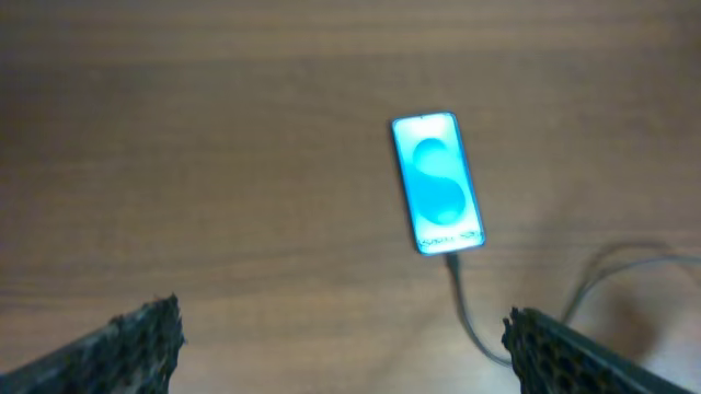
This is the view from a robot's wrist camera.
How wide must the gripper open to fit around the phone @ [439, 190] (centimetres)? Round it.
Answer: The real width of the phone @ [439, 190] is roughly 8 cm.
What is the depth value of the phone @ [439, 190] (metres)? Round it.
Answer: Along the camera's viewing axis, the phone @ [439, 190] is 0.40 m out.
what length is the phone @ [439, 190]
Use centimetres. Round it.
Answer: The longest side of the phone @ [439, 190] is approximately 16 cm.
